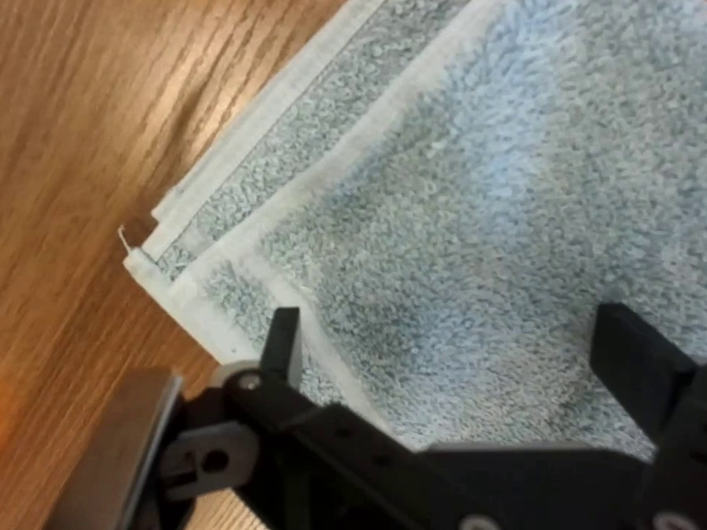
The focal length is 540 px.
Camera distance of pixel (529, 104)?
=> 163 millimetres
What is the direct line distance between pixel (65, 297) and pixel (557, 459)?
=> 196 millimetres
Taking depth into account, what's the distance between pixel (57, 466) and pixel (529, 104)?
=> 249 millimetres
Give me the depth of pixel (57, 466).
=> 248 millimetres
